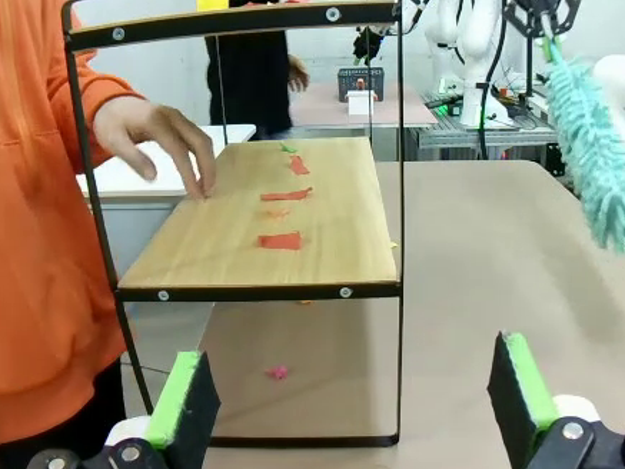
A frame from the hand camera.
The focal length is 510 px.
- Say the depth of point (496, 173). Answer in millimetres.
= 1021
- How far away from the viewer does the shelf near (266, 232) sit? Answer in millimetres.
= 423
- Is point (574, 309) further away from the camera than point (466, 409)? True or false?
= true
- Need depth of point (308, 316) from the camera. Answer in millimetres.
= 599
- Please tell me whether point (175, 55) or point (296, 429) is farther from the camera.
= point (175, 55)
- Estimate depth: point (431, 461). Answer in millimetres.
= 383
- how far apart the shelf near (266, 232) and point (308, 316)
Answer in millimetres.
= 204
